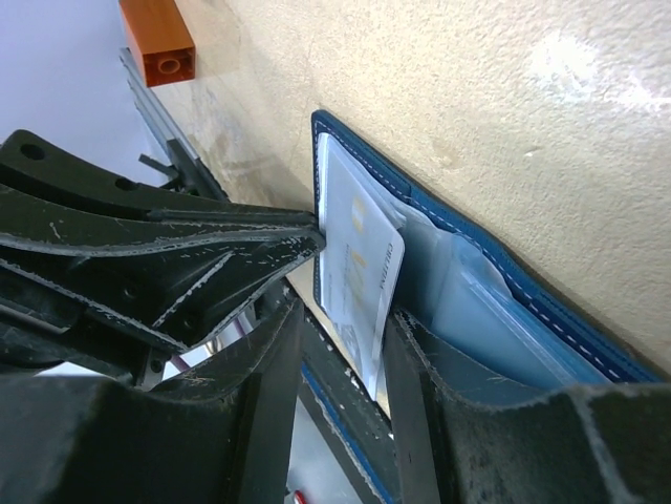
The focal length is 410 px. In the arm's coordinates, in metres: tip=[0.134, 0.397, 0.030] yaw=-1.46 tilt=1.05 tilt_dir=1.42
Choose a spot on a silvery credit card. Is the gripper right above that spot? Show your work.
Silvery credit card: at (362, 256)
Spot straight below the gripper: (361, 298)
Gap right in the image ~ 0.000 m
Gap up in the image ~ 0.020 m
Image right, in the arm's axes = (cos(yaw), sin(yaw)) = (cos(-1.46), sin(-1.46)) = (0.111, -0.994)
Image up, in the arm's axes = (-sin(yaw), cos(yaw)) = (0.994, 0.111)
Move = gap right * image right + gap up * image up = 0.000 * (0.111, -0.994) + 0.020 * (0.994, 0.111) = (0.020, 0.002) m
Target = tip + move = (0.134, 0.397) + (0.020, 0.002) = (0.154, 0.399) m
Length of the move = sqrt(0.020**2 + 0.002**2) = 0.02010 m
Lined up (within 0.02 m)? 0.02010 >= 0.02, so no
